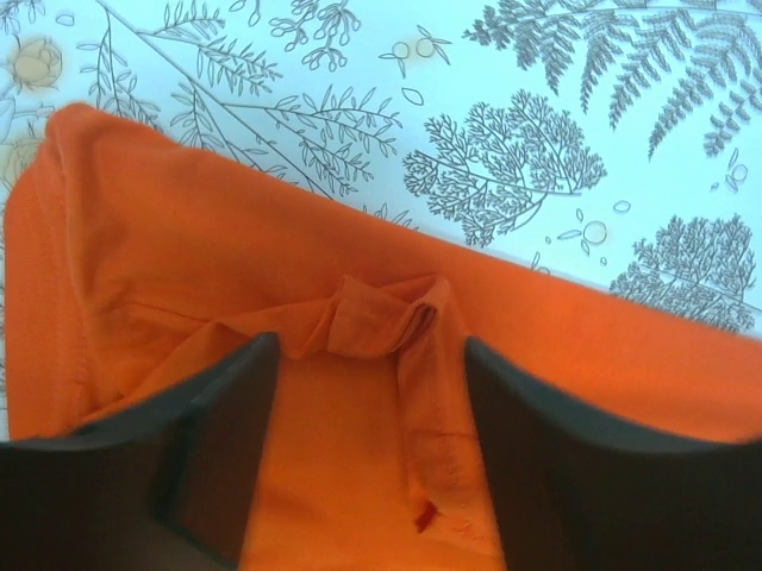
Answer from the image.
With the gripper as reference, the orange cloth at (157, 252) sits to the left.
